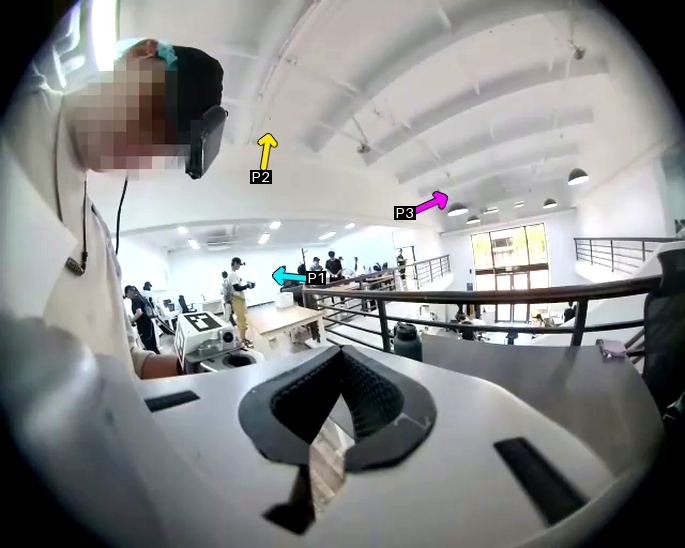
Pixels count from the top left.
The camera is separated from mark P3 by 4.61 m.
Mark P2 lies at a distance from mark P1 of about 4.31 m.
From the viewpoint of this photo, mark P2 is 1.84 m away.
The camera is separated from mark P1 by 5.33 m.
